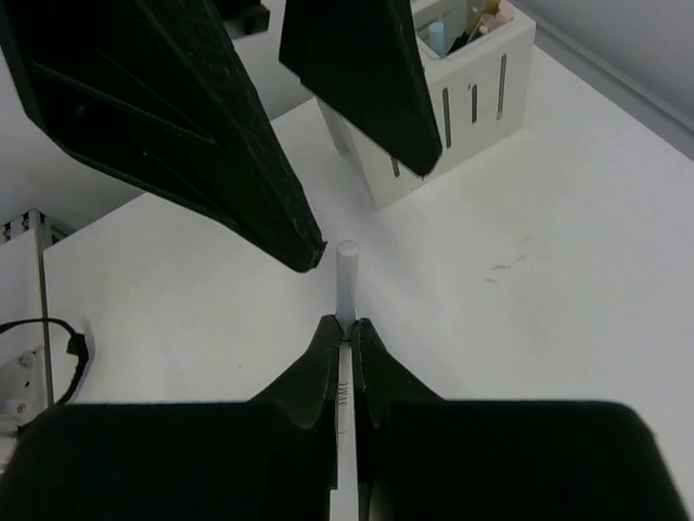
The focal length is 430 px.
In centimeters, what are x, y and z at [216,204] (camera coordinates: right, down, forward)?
(-3.7, -1.6, 11.4)

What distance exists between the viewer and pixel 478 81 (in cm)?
39.3

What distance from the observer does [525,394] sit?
351 mm

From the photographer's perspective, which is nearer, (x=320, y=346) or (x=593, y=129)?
(x=320, y=346)

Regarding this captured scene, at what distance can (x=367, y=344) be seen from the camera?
11.6 cm

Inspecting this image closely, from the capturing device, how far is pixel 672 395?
0.324m

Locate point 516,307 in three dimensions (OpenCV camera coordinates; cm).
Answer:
(14.7, 3.8, 38.6)

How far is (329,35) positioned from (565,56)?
508mm

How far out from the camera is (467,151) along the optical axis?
0.464 metres

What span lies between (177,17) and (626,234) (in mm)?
423

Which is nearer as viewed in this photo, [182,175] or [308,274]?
[182,175]

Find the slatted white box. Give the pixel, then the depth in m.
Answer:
(455,119), 0.418 m

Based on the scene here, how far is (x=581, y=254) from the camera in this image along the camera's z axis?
393 mm

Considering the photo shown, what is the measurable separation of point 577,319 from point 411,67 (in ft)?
1.027

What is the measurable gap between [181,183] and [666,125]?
1.707 feet

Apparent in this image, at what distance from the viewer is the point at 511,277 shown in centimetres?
40.0

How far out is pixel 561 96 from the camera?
0.486m

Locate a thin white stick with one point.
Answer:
(347, 274)

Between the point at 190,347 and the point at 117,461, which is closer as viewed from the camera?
the point at 117,461
